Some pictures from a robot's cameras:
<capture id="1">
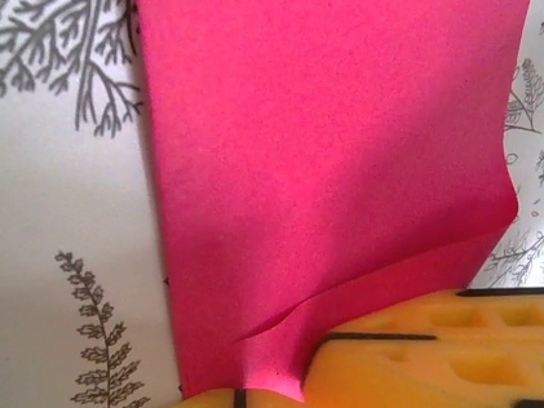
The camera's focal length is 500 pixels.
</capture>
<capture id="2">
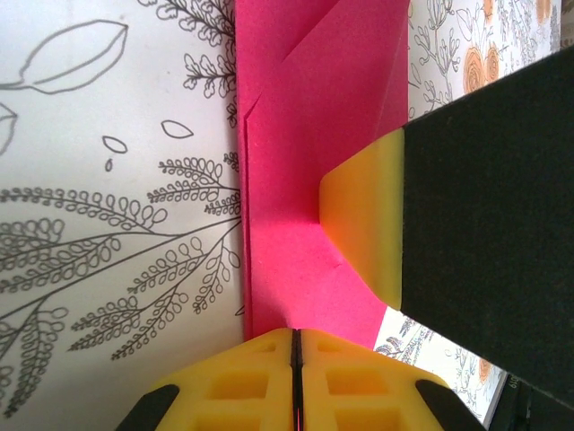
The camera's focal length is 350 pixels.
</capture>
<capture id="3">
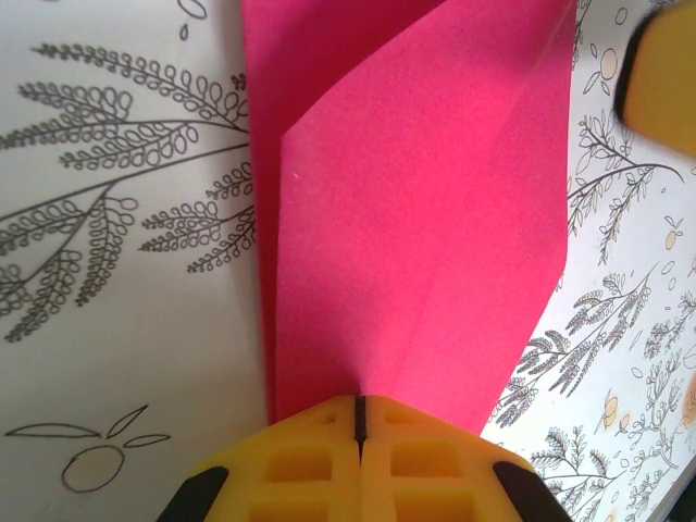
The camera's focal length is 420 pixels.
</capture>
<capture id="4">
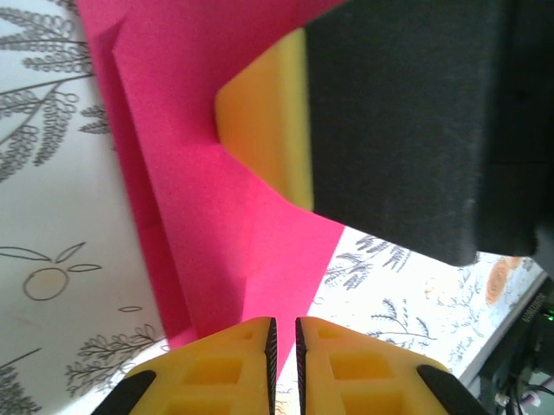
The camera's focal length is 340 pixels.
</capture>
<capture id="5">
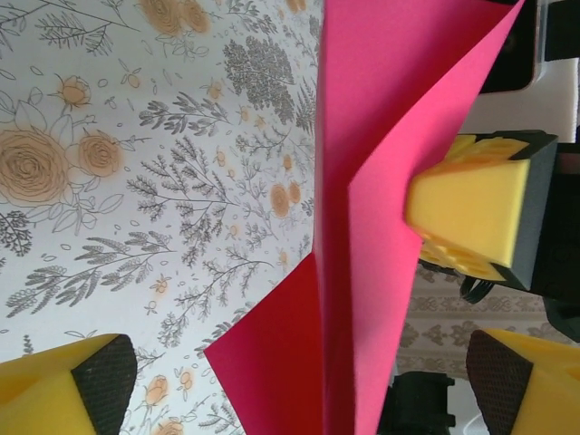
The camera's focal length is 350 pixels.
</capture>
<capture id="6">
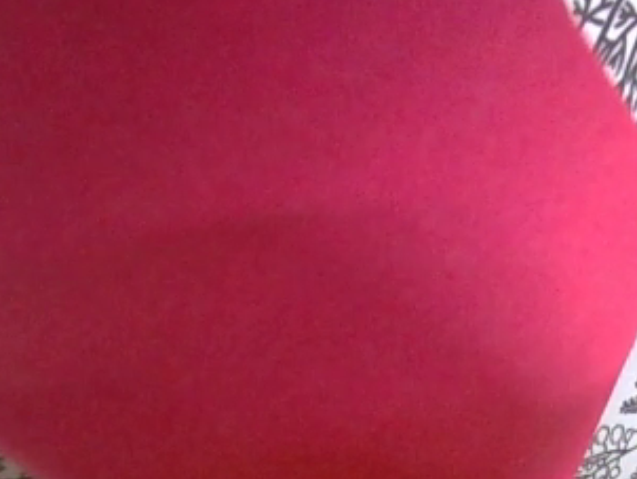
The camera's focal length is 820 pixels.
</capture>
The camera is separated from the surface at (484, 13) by 6.7 centimetres.
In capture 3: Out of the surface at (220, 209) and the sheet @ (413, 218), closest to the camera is the surface at (220, 209).
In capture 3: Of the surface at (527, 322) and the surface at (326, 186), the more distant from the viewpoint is the surface at (527, 322).
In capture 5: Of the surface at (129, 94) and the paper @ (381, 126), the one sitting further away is the surface at (129, 94).
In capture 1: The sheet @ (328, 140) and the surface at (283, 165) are 1.0 centimetres apart.
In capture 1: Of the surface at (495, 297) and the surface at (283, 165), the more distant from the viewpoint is the surface at (495, 297).
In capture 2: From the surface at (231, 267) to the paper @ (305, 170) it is 3.4 centimetres.
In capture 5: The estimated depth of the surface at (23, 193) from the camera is 18.2 centimetres.
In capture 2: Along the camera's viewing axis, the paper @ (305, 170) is 9.8 centimetres out.
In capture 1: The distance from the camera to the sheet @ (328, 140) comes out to 8.5 centimetres.
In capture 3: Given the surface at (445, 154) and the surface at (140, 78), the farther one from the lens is the surface at (445, 154).
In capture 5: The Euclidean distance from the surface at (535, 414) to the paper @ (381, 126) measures 7.1 centimetres.
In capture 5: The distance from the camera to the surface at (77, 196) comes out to 20.7 centimetres.
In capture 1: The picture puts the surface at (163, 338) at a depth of 7.6 centimetres.
